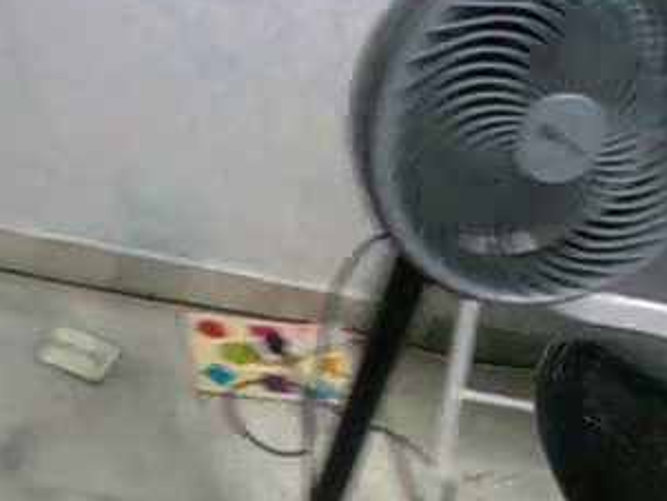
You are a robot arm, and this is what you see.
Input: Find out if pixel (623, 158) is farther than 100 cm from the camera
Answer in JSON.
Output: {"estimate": false}
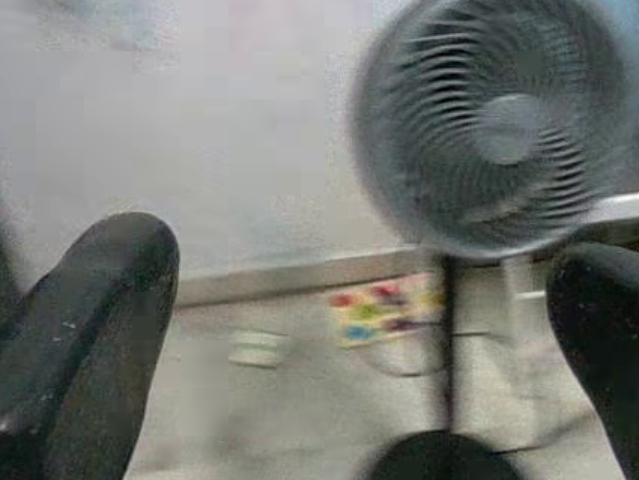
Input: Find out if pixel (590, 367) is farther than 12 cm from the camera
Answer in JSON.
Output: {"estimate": false}
